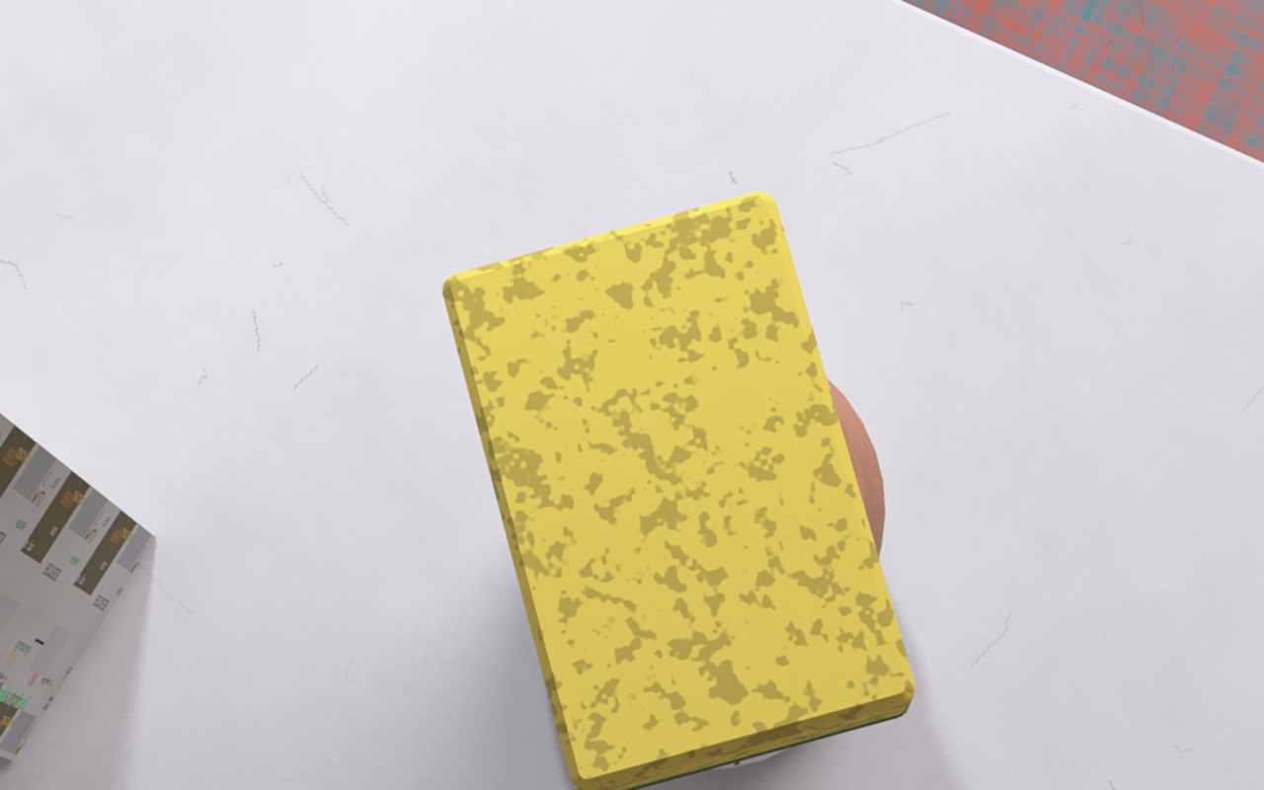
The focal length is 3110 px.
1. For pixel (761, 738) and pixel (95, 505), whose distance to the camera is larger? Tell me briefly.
Pixel (95, 505), I'd say.
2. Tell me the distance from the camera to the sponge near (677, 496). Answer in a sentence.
It's roughly 60.1 cm from the lens.
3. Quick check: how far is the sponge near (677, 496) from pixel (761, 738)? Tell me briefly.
Around 4.9 cm.
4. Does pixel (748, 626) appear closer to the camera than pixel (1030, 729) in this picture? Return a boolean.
True
